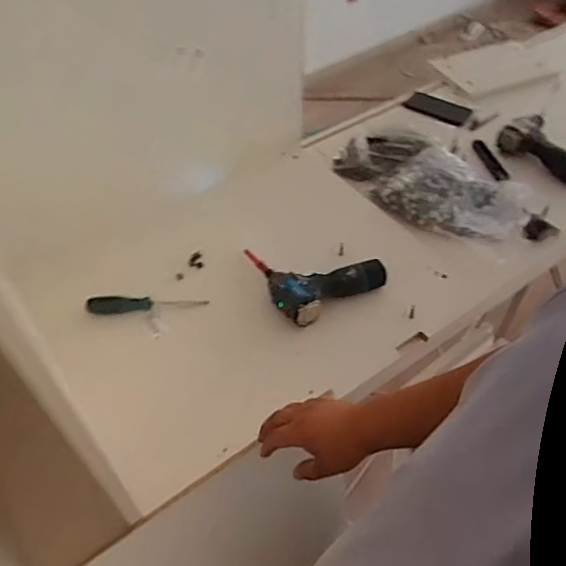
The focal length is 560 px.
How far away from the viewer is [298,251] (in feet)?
3.753

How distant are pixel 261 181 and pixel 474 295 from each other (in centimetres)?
49.3

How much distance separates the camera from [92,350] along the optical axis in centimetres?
94.4

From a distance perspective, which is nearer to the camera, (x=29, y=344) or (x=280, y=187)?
(x=29, y=344)

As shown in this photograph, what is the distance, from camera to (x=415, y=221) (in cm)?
123.5

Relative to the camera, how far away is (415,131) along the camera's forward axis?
1444 mm

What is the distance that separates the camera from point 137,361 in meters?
0.956

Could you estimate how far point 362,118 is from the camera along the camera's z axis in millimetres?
1582

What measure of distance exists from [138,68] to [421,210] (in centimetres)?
70.7

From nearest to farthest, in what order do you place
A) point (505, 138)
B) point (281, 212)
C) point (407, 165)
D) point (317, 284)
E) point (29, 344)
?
point (29, 344)
point (317, 284)
point (281, 212)
point (407, 165)
point (505, 138)

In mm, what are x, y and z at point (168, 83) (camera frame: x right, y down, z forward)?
(-269, -470, 1329)

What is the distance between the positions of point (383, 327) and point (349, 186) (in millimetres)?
400

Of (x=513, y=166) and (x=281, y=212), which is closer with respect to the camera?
(x=281, y=212)

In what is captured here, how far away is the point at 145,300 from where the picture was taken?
3.379 ft

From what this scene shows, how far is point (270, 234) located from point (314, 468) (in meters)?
0.547

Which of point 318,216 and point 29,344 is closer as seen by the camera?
point 29,344

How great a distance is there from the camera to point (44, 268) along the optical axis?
96.2 cm

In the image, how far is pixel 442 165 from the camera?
1.338 m

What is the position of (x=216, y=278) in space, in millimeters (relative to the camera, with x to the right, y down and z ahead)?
(-126, -9, 1075)

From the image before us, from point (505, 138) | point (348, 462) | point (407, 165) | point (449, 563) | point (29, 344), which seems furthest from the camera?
point (505, 138)

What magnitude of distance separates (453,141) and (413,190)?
11.39 inches

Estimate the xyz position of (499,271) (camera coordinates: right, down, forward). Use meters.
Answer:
(0.439, -0.023, 1.143)

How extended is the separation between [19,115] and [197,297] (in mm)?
433
